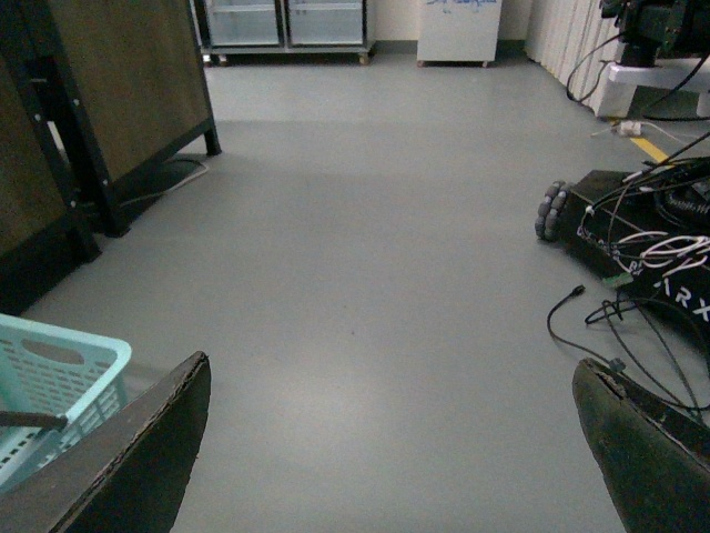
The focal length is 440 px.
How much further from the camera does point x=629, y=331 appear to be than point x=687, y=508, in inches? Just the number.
30.7
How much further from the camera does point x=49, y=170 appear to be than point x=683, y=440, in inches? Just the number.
36.1
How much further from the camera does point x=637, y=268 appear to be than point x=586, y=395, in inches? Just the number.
29.9
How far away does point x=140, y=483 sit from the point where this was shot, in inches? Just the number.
2.8
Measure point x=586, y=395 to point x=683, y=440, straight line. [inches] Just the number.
0.9
